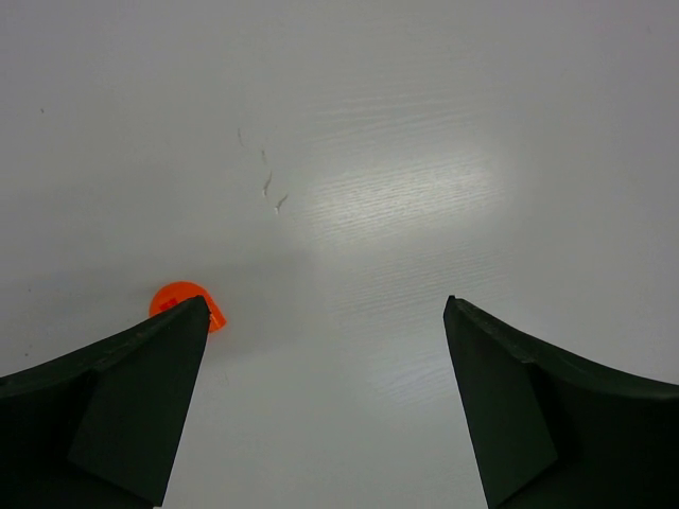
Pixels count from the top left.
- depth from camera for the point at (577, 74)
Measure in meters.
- Close to 0.356 meters.
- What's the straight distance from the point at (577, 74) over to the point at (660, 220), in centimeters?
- About 15.8 centimeters, straight-line.
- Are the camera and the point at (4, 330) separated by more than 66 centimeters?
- no
